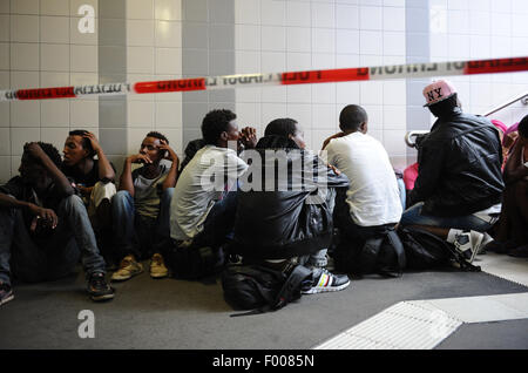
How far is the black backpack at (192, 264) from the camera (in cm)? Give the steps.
Opposite edges: (166, 261), (223, 264)
Actual span ≈ 36.1 cm
Span in pixels = √((223 - 166)² + (264 - 261)²) = 57 px
Focal length ≈ 370 px
Depth = focal length · actual span / span in pixels = 370 · 36.1 / 57 = 234.3 cm
